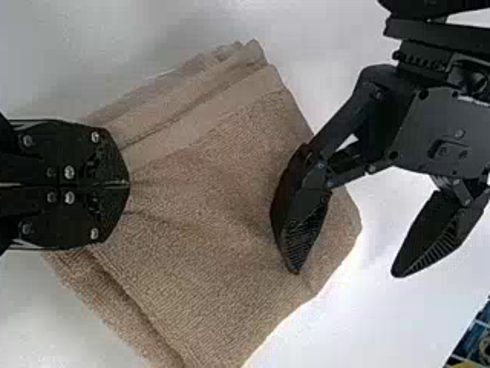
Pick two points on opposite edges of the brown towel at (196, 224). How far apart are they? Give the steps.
Physical span ≈ 18.2 cm
Endpoints: (124, 99), (263, 339)
Apparent span = sqrt((263 - 124)^2 + (339 - 99)^2) = 277 px
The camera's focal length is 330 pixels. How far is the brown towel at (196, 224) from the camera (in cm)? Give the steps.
Depth = focal length * physical span / apparent span = 330 * 18.2 / 277 = 21.7 cm
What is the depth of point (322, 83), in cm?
30.9
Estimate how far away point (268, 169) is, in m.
0.241
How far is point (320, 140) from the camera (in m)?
0.202
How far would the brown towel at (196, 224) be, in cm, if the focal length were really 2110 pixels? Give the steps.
Depth = focal length * physical span / apparent span = 2110 * 18.2 / 277 = 138.6 cm
